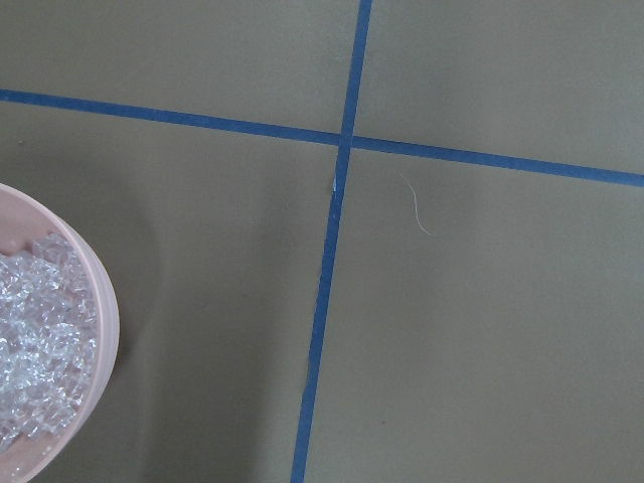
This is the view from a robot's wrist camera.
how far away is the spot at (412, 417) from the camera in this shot 0.365 metres.
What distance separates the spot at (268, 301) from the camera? 0.375 metres.
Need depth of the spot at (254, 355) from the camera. 0.370 metres.
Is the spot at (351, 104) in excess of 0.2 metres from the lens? Yes.
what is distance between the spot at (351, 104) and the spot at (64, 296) 0.268 metres.
